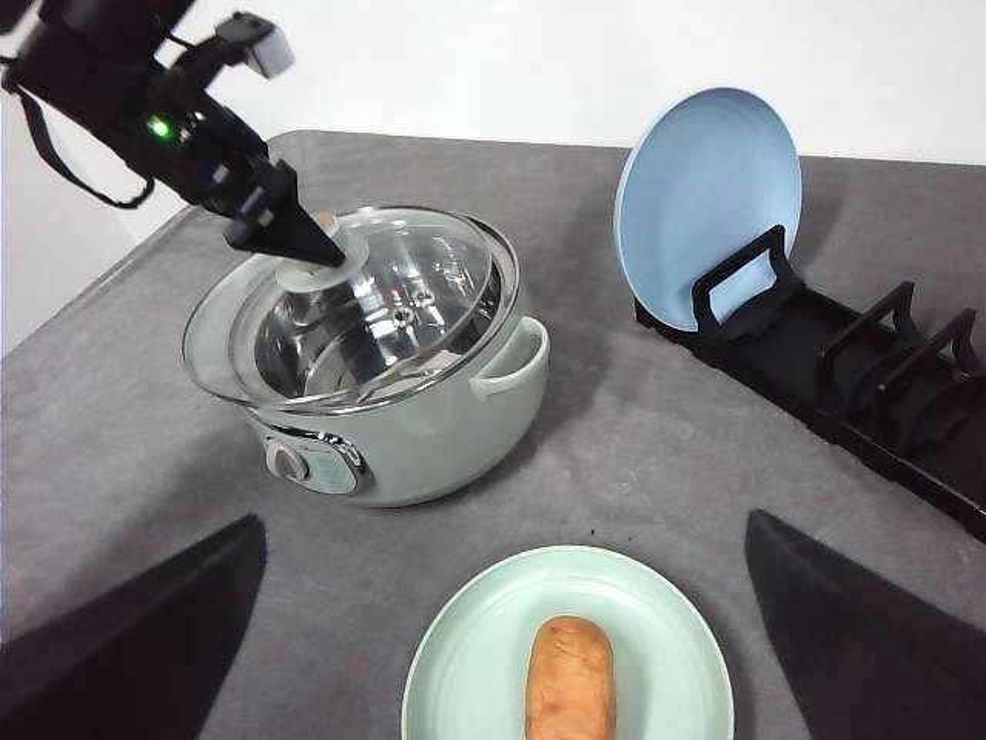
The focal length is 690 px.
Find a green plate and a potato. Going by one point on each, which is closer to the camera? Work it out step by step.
Green plate: pixel (464, 679), depth ≈ 45.9 cm
Potato: pixel (570, 676), depth ≈ 40.0 cm
Depths: 40.0 < 45.9
Answer: potato
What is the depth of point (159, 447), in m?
0.683
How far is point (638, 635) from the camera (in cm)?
45.4
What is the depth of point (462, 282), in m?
0.617
